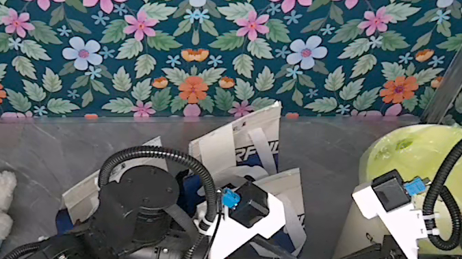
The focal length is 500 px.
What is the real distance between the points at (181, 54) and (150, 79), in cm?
9.8
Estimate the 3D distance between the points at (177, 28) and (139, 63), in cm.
12.8
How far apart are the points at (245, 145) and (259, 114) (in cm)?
6.9
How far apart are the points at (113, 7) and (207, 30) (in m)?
0.21
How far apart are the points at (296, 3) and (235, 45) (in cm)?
15.5
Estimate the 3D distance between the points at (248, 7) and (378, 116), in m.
0.48
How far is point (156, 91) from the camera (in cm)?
120.5
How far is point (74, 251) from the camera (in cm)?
48.4
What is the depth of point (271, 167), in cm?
95.7
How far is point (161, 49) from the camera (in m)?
1.11
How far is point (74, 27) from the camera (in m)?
1.07
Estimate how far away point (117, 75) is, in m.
1.17
